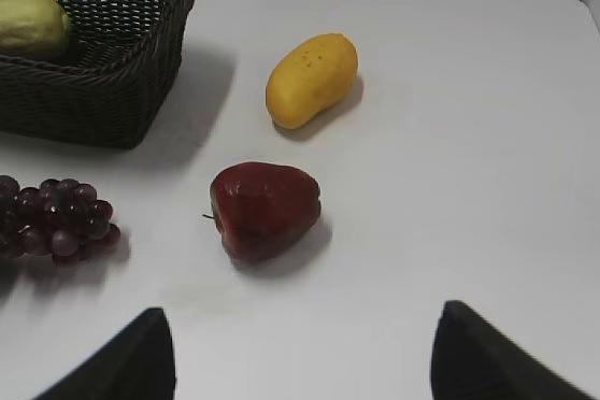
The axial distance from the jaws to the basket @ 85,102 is 33.0 centimetres.
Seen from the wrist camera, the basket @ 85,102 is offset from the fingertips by 16.8 centimetres to the left.
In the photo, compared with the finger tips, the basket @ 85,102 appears higher.
